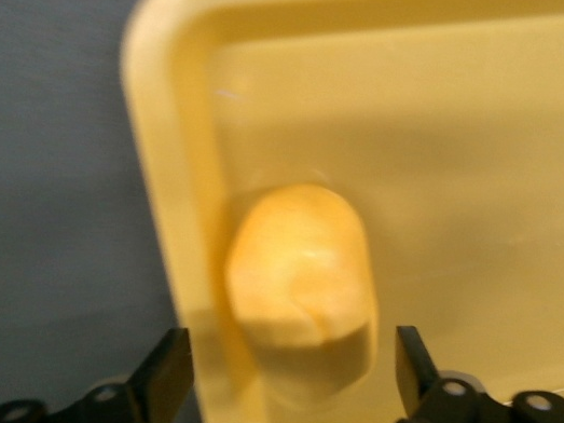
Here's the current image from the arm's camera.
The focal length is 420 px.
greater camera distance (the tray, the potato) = tray
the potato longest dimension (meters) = 0.08
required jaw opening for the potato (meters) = 0.06
